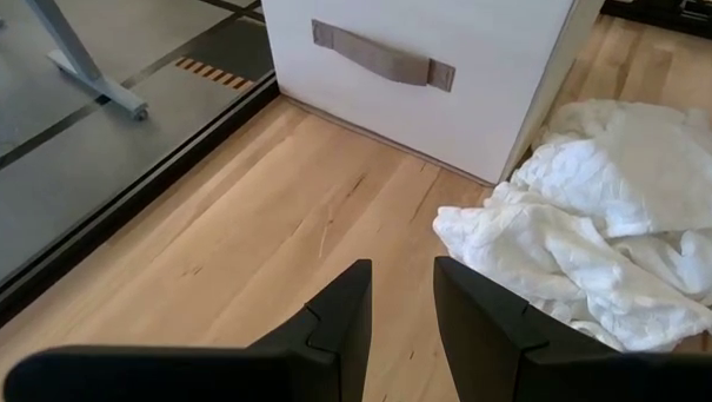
What is the distance between the camera and the grey strap handle near <383, 54>? [m] Format: JSON
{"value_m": 0.328}
the camera and the surface at <578, 388> more than 0.06 meters apart? Format: JSON
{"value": false}
which one is more distant the surface at <161, 321> or the surface at <290, 193>
Format: JSON
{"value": "surface at <290, 193>"}
Can you tell if the surface at <453, 177> is closer to the camera than the surface at <441, 58>? Format: JSON
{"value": false}
distance from camera to the surface at <178, 27>? [m] Format: JSON
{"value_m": 2.377}
What distance separates the surface at <372, 202> from the camera? [m] Format: JSON
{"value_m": 0.379}
What's the as-the-crow-flies distance from the grey strap handle near <383, 54> to the surface at <178, 27>? [m] Format: JSON
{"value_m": 2.517}
